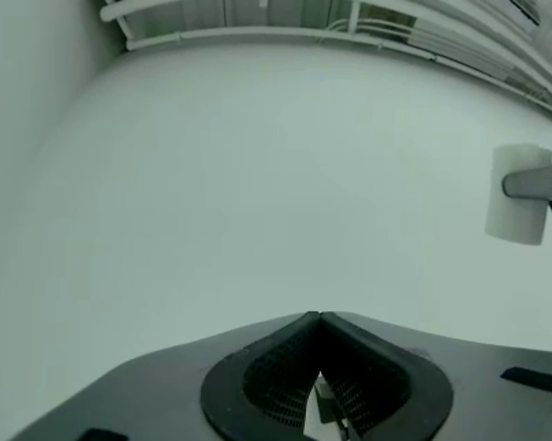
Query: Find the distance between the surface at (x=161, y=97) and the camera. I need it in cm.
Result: 85.8 cm or so.
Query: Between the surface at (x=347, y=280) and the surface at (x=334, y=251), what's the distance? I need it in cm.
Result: roughly 12.1 cm
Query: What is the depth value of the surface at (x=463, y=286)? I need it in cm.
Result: Roughly 69.5 cm from the viewpoint.
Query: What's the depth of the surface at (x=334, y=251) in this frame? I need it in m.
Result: Somewhere near 0.743 m.
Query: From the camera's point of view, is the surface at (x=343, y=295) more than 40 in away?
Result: no
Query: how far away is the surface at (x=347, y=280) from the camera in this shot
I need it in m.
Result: Maybe 0.724 m.
